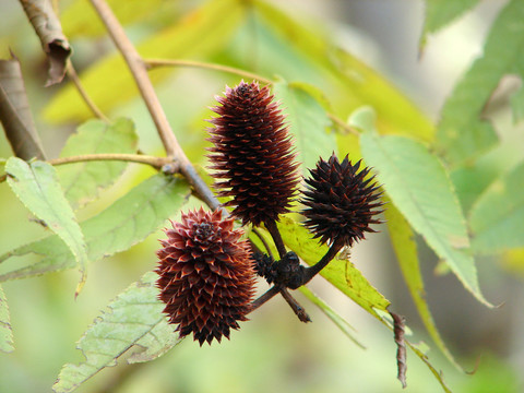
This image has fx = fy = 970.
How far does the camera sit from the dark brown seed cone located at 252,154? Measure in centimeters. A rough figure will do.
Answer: Around 24 cm.
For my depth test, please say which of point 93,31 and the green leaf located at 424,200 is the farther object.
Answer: Point 93,31.
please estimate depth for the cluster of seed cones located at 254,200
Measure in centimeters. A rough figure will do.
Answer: Around 24 cm.
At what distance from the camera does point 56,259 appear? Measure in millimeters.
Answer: That's 259 mm.
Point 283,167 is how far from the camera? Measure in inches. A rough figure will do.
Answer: Somewhere near 9 in.
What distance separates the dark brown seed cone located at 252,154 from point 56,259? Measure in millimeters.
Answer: Straight line: 63 mm.
